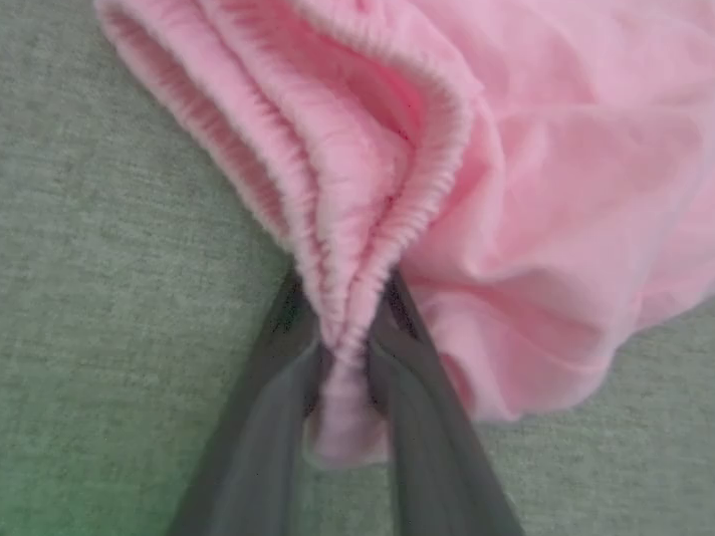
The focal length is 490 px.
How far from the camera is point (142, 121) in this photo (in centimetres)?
9.2

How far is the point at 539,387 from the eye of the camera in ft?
0.303

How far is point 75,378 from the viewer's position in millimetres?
79

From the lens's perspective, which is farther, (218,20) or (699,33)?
(699,33)

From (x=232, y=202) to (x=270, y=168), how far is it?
0.041ft

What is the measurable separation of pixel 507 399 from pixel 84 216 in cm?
8.4

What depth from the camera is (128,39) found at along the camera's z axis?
0.293 feet

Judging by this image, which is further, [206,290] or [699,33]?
[699,33]

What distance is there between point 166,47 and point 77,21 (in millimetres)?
25

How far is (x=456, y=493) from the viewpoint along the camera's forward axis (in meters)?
0.062

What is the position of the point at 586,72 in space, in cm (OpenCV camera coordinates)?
(5.2, -4.4, 11.1)

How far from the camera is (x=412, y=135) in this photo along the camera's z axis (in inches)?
3.77

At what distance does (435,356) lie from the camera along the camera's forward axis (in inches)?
3.04

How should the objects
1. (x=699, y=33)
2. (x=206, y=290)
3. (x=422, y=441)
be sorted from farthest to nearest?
(x=699, y=33) > (x=206, y=290) > (x=422, y=441)

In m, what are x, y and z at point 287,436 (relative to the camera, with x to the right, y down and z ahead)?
(-0.010, 0.023, 0.067)

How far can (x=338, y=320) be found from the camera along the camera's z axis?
0.083 m

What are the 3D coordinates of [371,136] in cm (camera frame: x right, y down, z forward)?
(0.2, -2.5, 9.1)

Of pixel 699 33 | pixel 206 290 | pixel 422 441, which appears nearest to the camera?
pixel 422 441

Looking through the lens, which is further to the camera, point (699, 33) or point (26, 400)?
point (699, 33)

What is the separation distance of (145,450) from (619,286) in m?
0.085

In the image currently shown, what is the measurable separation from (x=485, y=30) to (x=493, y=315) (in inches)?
2.47

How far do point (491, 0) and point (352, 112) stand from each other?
49mm

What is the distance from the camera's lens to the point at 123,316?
0.272ft
